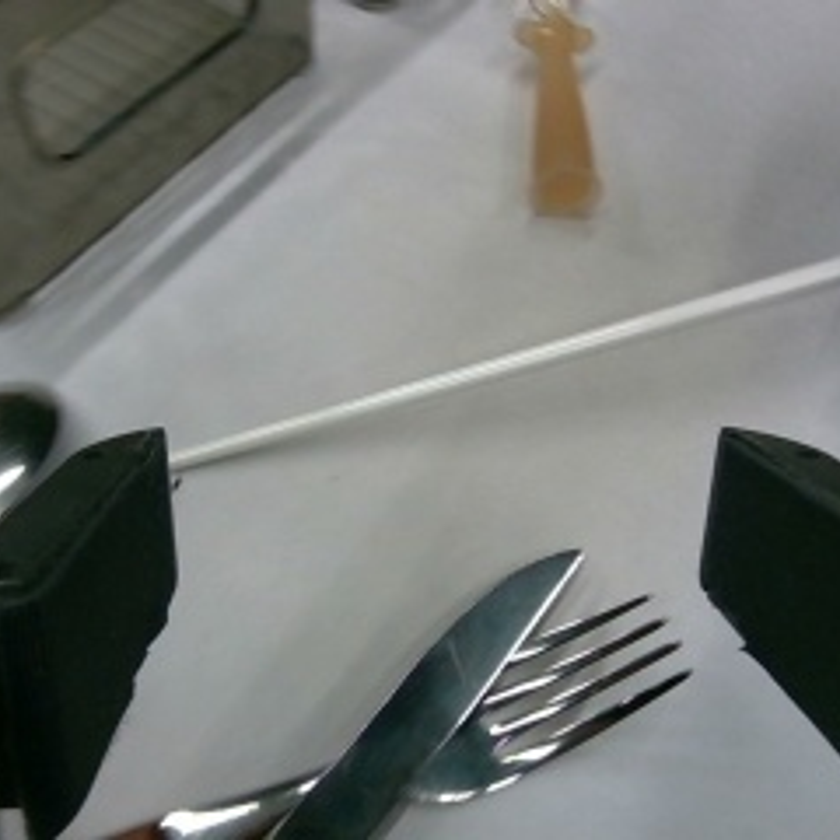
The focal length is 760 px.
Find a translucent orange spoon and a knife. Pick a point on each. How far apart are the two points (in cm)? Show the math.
Translucent orange spoon: pixel (565, 173), depth ≈ 22.2 cm
Knife: pixel (348, 810), depth ≈ 14.5 cm
Gap in the image plane ≈ 15.9 cm
Depth gap = 22.2 − 14.5 = 7.7 cm
Total distance = √(gap in the image plane² + depth gap²) = √(15.9² + 7.7²) = 17.7 cm
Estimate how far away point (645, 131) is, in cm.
25.5
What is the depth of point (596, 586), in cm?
17.4
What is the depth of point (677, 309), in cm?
21.1
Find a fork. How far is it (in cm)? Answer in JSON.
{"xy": [481, 761], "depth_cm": 15.3}
